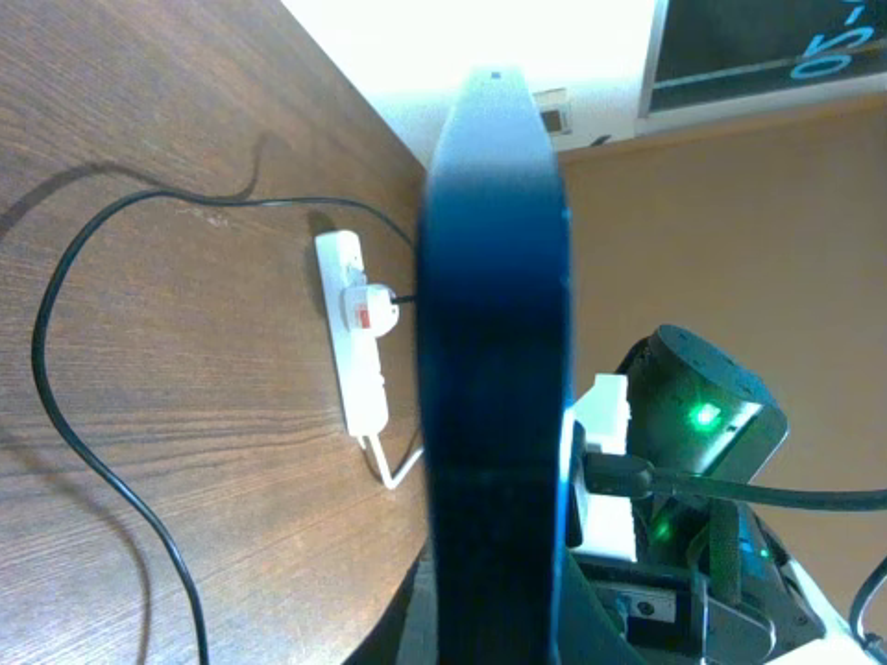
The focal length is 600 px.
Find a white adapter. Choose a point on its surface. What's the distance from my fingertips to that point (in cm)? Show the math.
Where the fingertips would meet: pixel (493, 546), depth ~ 9.5 cm
White adapter: pixel (361, 307), depth ~ 57.1 cm
Ahead = object depth - fingertip depth = 57.1 - 9.5 = 47.6 cm
Right of the fingertips ~ -13.1 cm
Down from the fingertips ~ -5.9 cm
Distance = sqrt(ahead**2 + right**2 + down**2) = sqrt(47.6**2 + (-13.1)**2 + (-5.9)**2) = 49.7 cm
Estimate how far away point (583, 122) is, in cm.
92.4
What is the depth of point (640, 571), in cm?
21.4
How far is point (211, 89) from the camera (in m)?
0.444
